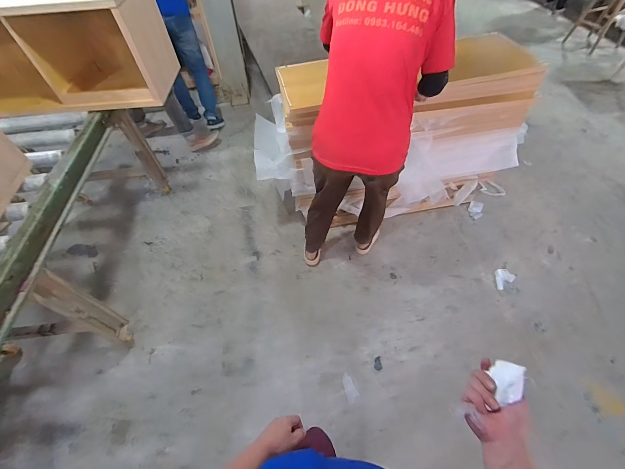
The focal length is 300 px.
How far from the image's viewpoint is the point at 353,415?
1223mm

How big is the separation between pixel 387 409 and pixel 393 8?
4.594ft

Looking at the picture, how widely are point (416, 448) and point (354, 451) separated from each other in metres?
0.238

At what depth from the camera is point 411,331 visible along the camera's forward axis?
144.2 cm

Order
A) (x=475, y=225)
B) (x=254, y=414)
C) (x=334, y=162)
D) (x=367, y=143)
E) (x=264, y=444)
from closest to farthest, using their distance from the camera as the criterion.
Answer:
(x=264, y=444), (x=367, y=143), (x=334, y=162), (x=254, y=414), (x=475, y=225)

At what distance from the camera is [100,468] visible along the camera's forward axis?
3.650 feet

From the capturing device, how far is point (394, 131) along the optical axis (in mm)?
935

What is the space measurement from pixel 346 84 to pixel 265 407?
126.2 cm

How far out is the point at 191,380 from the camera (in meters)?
1.319

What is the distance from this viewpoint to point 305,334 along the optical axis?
4.650ft

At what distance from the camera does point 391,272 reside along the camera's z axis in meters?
1.631

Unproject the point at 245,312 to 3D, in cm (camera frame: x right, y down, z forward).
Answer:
(-33.8, 39.3, 149.2)

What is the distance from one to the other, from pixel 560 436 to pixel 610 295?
2.326ft

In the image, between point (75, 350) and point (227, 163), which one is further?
point (227, 163)

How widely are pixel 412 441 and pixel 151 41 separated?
1989 mm

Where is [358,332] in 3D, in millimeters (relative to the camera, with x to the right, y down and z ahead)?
(220, 468, 1417)

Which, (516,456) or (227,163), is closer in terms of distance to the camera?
(516,456)

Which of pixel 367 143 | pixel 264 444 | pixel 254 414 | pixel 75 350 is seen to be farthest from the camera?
pixel 75 350

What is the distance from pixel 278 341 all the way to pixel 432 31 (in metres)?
1.308

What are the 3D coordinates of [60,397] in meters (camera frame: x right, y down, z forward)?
(-1.085, 0.704, 1.282)

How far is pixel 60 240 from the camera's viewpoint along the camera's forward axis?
1.849 metres

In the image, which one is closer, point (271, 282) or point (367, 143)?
point (367, 143)

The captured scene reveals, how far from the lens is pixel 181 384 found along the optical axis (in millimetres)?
1311
